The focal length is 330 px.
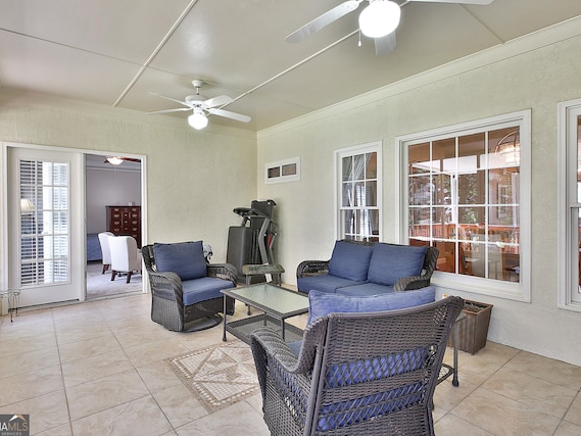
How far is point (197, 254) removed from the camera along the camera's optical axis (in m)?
4.08

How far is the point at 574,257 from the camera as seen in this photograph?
2.82 meters

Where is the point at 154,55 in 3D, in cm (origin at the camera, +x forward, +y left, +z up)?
(328, 135, 161)

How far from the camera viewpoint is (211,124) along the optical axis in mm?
5761

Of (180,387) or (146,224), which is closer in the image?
(180,387)

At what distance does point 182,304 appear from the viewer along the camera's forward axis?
342 cm

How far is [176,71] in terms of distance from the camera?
12.0 feet

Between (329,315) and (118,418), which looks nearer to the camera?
(329,315)

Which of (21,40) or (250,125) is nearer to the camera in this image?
(21,40)

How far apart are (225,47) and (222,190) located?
313cm

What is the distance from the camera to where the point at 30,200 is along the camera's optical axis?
4.40m

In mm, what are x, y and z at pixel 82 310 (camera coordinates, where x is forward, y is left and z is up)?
(4321, 2721, -1215)

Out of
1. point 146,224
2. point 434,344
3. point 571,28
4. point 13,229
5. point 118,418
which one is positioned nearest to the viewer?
point 434,344

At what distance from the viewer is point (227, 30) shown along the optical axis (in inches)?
112

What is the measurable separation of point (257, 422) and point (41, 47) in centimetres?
375

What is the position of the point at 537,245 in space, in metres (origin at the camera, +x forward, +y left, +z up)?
(2.95, -2.21, -0.25)

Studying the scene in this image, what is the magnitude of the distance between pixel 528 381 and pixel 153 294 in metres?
3.58

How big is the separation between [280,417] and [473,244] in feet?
9.36

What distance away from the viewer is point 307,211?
5378 millimetres

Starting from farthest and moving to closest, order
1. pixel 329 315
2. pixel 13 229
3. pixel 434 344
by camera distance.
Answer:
pixel 13 229, pixel 434 344, pixel 329 315

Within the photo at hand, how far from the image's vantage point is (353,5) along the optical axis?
1.97 m

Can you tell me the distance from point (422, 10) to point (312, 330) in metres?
2.58

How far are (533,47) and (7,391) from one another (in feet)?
16.5
